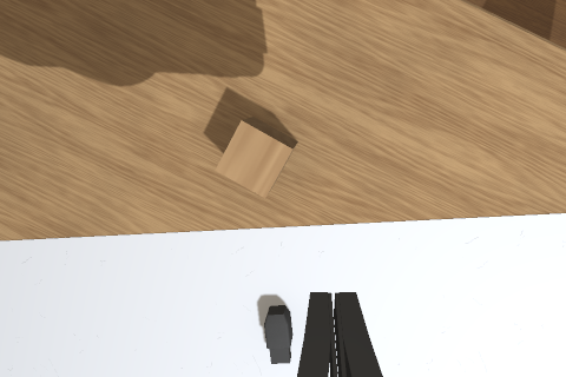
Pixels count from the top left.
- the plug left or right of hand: Left.
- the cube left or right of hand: Left.
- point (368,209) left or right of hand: Right.
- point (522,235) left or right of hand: Right.
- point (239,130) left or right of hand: Left.
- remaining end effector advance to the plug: 8.6 centimetres.
